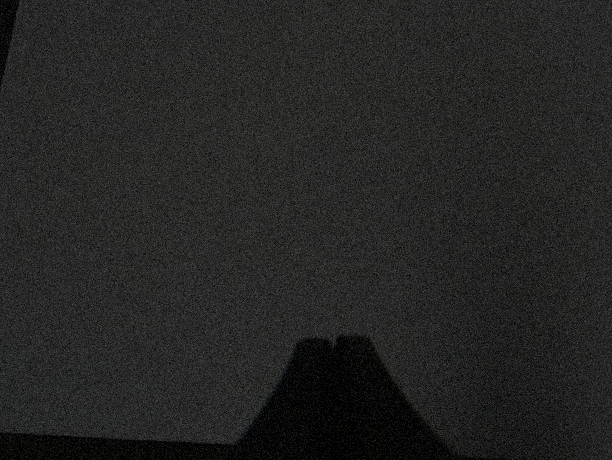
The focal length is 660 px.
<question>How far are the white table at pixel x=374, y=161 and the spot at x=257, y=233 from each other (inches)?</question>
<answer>3.3</answer>
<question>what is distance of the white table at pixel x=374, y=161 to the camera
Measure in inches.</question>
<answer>16.1</answer>
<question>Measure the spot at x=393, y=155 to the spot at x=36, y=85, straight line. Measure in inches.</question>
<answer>10.0</answer>
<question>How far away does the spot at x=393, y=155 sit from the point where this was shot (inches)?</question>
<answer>16.0</answer>
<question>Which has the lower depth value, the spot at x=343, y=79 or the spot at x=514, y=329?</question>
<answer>spot at x=514, y=329</answer>
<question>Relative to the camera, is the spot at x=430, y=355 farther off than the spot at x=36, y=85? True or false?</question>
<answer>False.</answer>
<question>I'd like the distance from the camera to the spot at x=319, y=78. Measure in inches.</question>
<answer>17.0</answer>
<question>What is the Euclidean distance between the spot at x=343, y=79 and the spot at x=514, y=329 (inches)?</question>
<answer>7.4</answer>
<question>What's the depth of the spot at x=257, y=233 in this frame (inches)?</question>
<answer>16.0</answer>
